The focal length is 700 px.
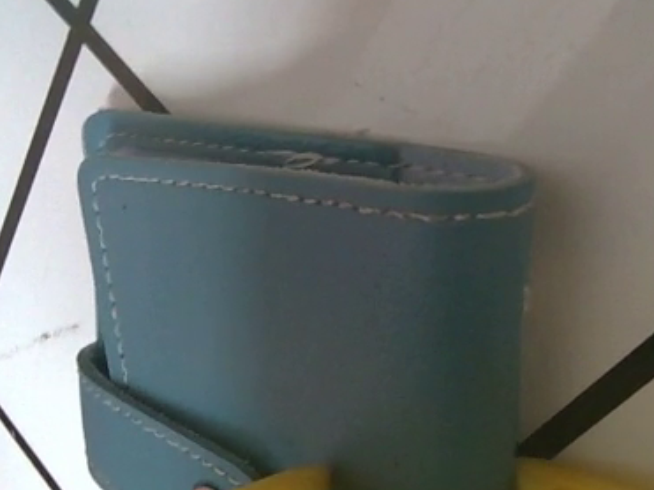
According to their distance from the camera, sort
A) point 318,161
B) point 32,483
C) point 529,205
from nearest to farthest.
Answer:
point 529,205 < point 318,161 < point 32,483

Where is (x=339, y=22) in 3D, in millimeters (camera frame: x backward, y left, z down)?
(-91, -2, -29)

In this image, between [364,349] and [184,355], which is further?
[184,355]

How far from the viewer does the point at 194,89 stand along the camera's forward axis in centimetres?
11.0

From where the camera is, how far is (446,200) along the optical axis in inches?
2.74

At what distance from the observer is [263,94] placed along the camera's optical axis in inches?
4.02

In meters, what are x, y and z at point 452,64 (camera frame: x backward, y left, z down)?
(-0.083, -0.015, -0.022)

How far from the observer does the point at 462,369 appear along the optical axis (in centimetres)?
7.5

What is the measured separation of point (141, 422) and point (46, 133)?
0.060m

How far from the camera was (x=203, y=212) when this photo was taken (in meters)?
0.091

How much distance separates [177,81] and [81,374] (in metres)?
0.053

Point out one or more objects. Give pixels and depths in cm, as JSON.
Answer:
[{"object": "blue case", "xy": [311, 321], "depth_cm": 8.4}]

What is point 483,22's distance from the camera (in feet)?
0.260

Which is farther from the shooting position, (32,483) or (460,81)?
(32,483)

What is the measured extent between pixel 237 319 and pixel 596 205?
1.87 inches

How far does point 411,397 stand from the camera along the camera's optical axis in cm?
7.8

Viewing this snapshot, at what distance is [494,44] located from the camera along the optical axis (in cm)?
7.9
